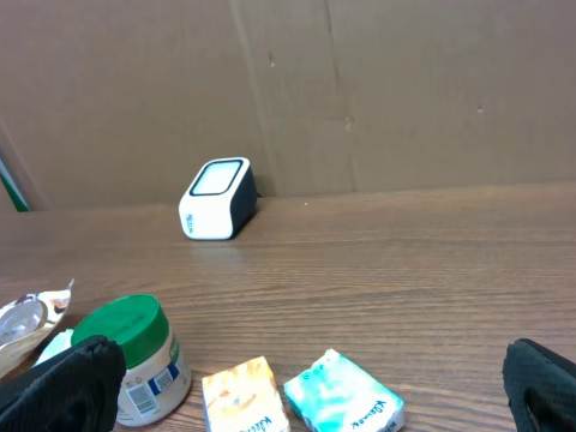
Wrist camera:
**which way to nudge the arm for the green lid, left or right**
left

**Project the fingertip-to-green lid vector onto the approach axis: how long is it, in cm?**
16.2 centimeters

